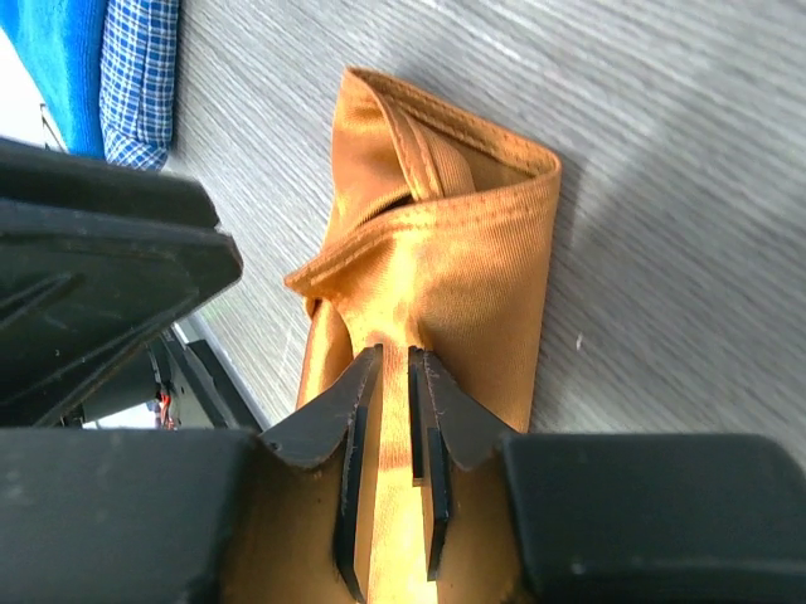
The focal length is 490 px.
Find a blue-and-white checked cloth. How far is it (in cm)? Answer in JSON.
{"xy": [139, 50], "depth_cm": 23.5}
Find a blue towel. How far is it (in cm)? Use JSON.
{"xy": [54, 37], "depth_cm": 25.4}
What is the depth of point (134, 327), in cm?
11.5
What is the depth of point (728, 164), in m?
0.10
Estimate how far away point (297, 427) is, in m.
0.09
